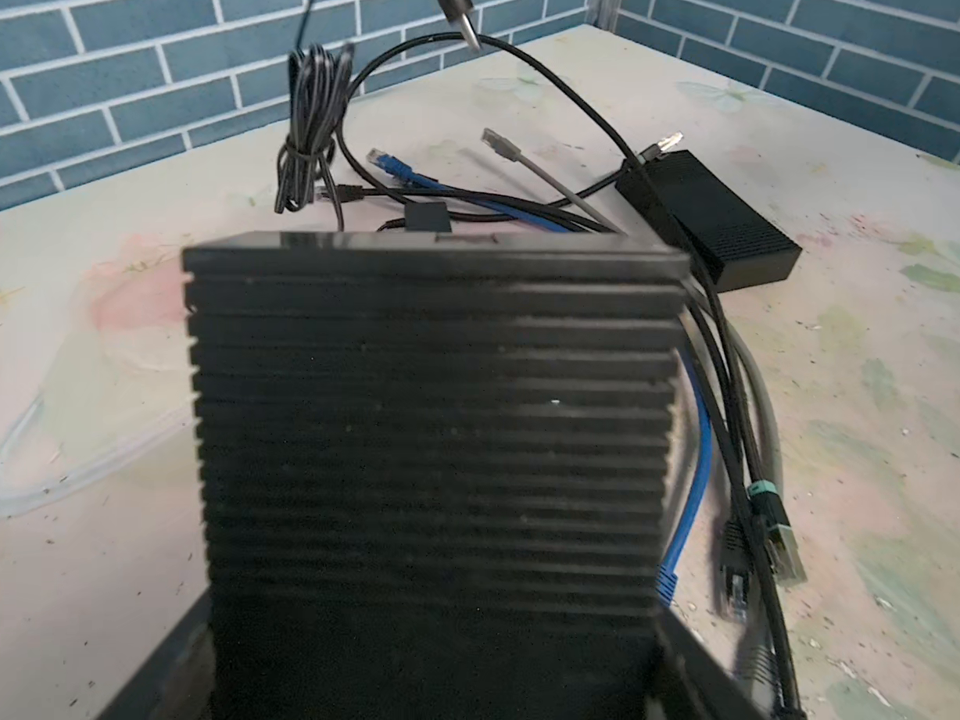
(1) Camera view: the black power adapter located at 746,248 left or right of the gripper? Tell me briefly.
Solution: Confirmed: right.
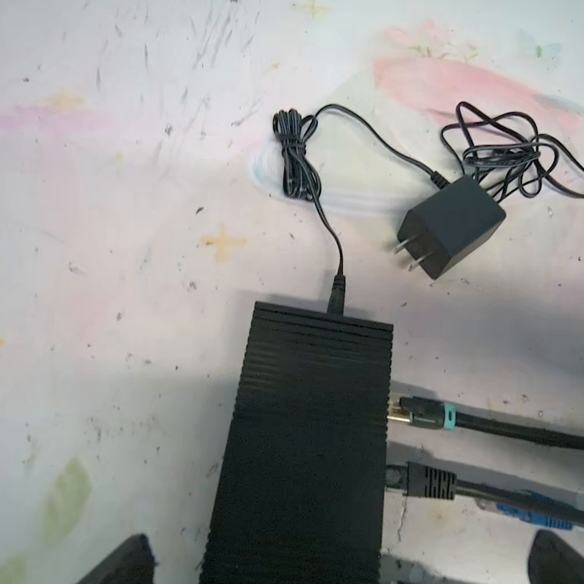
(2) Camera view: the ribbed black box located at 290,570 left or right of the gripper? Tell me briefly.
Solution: Confirmed: left.
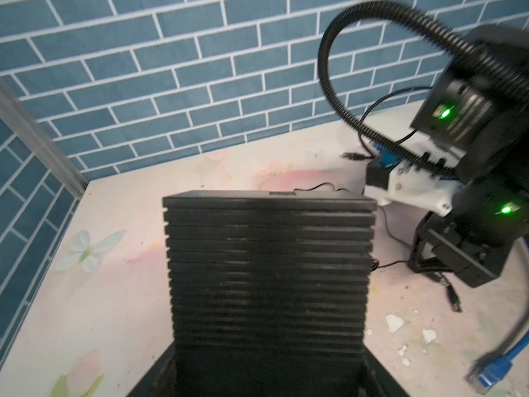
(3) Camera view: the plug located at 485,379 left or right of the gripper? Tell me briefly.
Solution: Confirmed: right.
